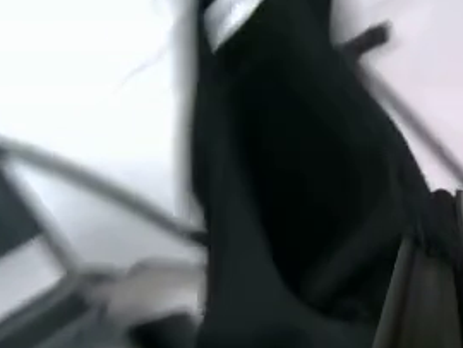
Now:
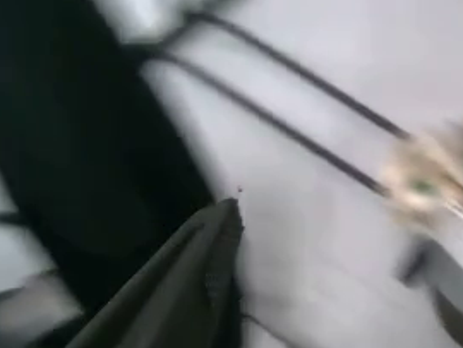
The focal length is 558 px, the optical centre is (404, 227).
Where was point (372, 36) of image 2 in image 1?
out of view
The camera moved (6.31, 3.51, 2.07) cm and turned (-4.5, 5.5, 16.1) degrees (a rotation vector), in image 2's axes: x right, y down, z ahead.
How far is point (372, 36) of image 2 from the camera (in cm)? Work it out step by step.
Same point in image 1: out of view, so can't triangulate
Estimated depth ≈ 132.8 cm
